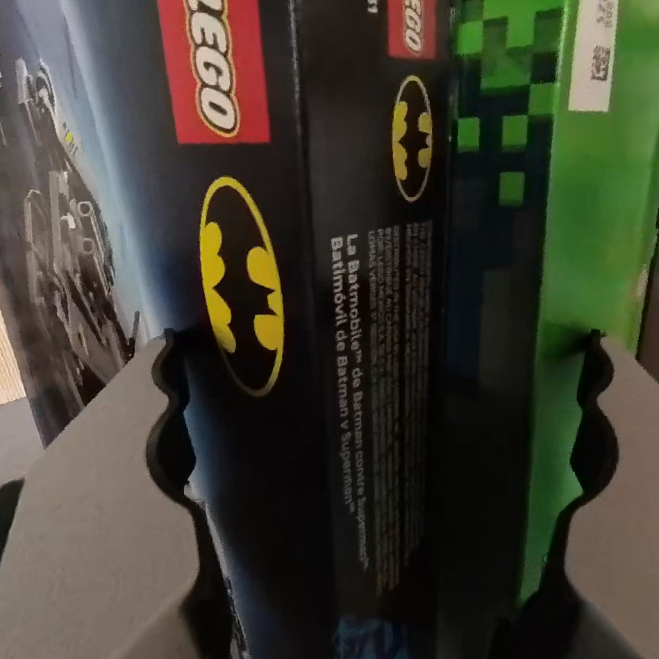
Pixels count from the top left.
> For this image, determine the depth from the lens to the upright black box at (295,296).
about 0.115 m
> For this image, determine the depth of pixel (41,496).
about 0.085 m
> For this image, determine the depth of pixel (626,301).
about 0.151 m
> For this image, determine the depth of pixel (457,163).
about 0.130 m
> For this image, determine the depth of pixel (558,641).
about 0.065 m
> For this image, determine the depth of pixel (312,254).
about 0.111 m
